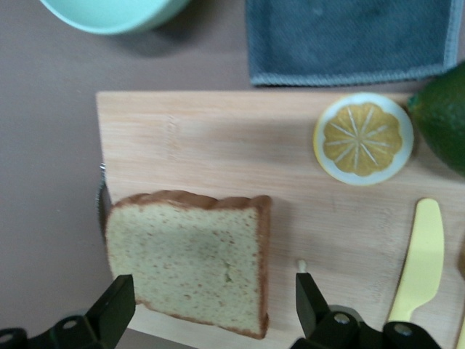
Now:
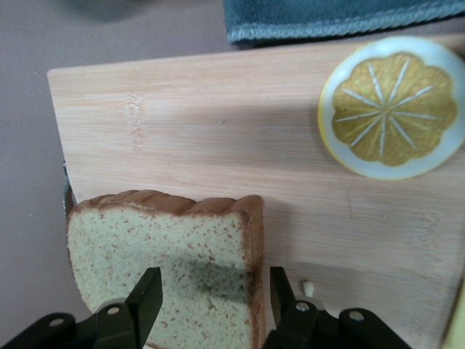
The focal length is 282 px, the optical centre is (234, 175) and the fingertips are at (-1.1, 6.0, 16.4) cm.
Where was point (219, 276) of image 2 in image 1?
[236, 255]
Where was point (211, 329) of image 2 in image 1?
[227, 298]
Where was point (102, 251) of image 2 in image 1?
[138, 238]
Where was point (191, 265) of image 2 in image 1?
[214, 247]
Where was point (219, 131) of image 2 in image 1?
[239, 147]
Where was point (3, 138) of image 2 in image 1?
[39, 143]
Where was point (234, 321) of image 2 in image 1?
[246, 291]
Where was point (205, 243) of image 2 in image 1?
[228, 230]
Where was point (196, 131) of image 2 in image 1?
[221, 146]
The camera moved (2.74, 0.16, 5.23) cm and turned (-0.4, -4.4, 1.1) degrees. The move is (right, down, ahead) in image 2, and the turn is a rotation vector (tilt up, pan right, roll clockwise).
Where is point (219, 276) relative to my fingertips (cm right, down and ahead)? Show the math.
Same point in image 1: (236, 255)
Lens distortion: small
With the camera's turn undone = (236, 255) rotated by (0.4, 4.4, -1.1) degrees = (259, 253)
Shift in x = 259 − 219 = 40 px
Pixels from centre = 259 − 234 = 25 px
Depth = (focal length × move right − pixels from centre × move ahead) ÷ shift = (282 × 2.74 − 25 × 5.23) ÷ 40 = (772.68 − 130.75) ÷ 40 = 641.93 ÷ 40 = 16.0 cm
Right of the camera = (x − centre x) × depth ÷ focal length = (219 − 234) × 16.0 ÷ 282 = -0.9 cm
Down from the camera = (y − centre y) × depth ÷ focal length = (276 − 175) × 16.0 ÷ 282 = 5.7 cm
Offset = (right, down, depth) − fingertips = (-0.9, 5.7, 16.0) − (-1.1, 6.0, 16.4) = (0.2, -0.3, -0.4) cm
Is that point where the fingertips would close? yes
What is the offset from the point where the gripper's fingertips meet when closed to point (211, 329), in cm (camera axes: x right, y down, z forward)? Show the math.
Same point in image 1: (227, 298)
Lens distortion: small
With the camera's turn undone = (227, 298) rotated by (0.4, 4.4, -1.1) degrees = (251, 296)
Shift in x = 251 − 211 = 40 px
Pixels from centre = 251 − 234 = 17 px
Depth = (focal length × move right − pixels from centre × move ahead) ÷ shift = (282 × 2.74 − 17 × 5.23) ÷ 40 = (772.68 − 88.91) ÷ 40 = 683.77 ÷ 40 = 17.1 cm
Right of the camera = (x − centre x) × depth ÷ focal length = (211 − 234) × 17.1 ÷ 282 = -1.4 cm
Down from the camera = (y − centre y) × depth ÷ focal length = (329 − 175) × 17.1 ÷ 282 = 9.3 cm
Offset = (right, down, depth) − fingertips = (-1.4, 9.3, 17.1) − (-1.1, 6.0, 16.4) = (-0.3, 3.3, 0.7) cm
Is that point where the fingertips would close? no
